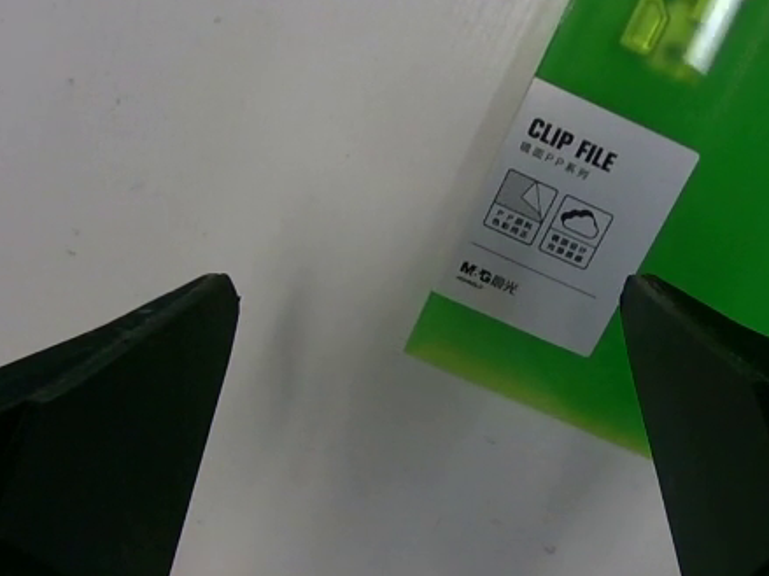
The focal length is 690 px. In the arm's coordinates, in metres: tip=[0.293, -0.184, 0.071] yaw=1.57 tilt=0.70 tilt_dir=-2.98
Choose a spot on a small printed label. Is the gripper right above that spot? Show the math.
Small printed label: at (582, 188)
Spot straight below the gripper: (466, 223)
Offset right in the image ≈ 0.036 m
Offset up in the image ≈ 0.012 m
Image right, in the arm's axes = (cos(yaw), sin(yaw)) = (cos(1.57), sin(1.57)) = (0.001, 1.000)
Image up, in the arm's axes = (-sin(yaw), cos(yaw)) = (-1.000, 0.001)
Move = offset right × image right + offset up × image up = 0.036 × (0.001, 1.000) + 0.012 × (-1.000, 0.001) = (-0.012, 0.036) m
Target = tip + move = (0.293, -0.184) + (-0.012, 0.036) = (0.281, -0.148) m
Length of the move = √((-0.012)² + 0.036²) = 0.038 m
Lined up (within 0.02 m)? 0.038 ≥ 0.02, so no
